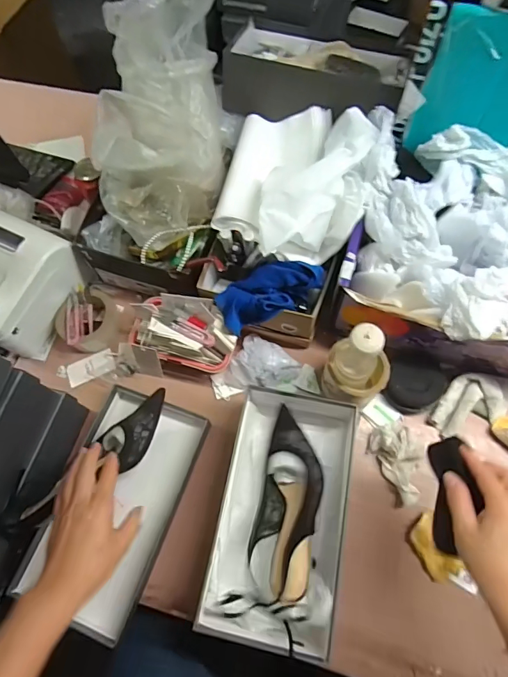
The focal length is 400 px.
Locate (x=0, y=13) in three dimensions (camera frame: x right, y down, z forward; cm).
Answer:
(-108.5, -139.2, 173.1)

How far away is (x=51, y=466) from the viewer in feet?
1.851

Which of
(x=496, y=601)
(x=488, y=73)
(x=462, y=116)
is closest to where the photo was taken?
(x=496, y=601)

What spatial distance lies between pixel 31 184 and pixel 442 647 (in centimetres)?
101.9

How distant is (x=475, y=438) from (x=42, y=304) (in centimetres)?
70.9

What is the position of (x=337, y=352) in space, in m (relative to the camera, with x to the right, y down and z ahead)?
(0.117, 0.019, 0.569)

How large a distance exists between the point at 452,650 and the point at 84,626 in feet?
1.502

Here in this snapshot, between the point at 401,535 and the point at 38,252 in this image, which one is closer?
the point at 401,535

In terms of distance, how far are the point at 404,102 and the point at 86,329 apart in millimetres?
615

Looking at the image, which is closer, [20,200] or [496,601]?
[496,601]

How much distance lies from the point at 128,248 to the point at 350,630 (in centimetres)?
67.0

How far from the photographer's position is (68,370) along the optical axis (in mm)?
685

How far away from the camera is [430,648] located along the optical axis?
0.512 m

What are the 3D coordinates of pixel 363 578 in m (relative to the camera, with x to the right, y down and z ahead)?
(0.152, 0.333, 0.560)

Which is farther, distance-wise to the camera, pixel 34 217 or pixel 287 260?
pixel 34 217

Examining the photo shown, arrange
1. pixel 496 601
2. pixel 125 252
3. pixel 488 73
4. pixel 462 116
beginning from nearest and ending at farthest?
pixel 496 601
pixel 488 73
pixel 462 116
pixel 125 252

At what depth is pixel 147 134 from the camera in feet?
1.913

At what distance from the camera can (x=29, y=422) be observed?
20.48 inches

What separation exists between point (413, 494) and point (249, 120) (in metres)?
0.644

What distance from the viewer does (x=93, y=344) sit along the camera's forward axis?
0.674 m

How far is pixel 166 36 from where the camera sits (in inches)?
20.69

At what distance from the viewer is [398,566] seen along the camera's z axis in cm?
55.4

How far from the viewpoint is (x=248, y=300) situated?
23.27 inches
